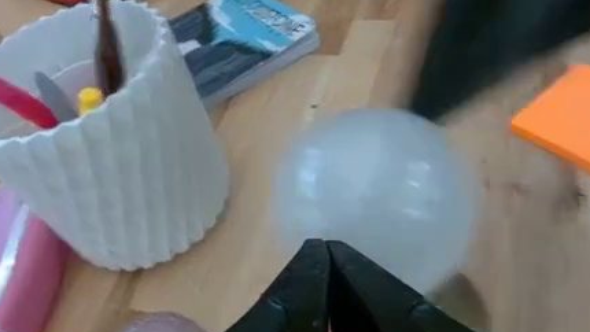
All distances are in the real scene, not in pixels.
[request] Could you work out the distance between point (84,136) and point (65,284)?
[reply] About 5.4 inches
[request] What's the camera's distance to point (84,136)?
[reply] About 7.4 inches
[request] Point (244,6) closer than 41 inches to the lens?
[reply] Yes
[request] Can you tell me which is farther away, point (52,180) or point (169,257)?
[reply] Point (169,257)
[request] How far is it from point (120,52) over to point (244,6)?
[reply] About 9.0 inches
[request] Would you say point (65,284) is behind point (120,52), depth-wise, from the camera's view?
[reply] Yes
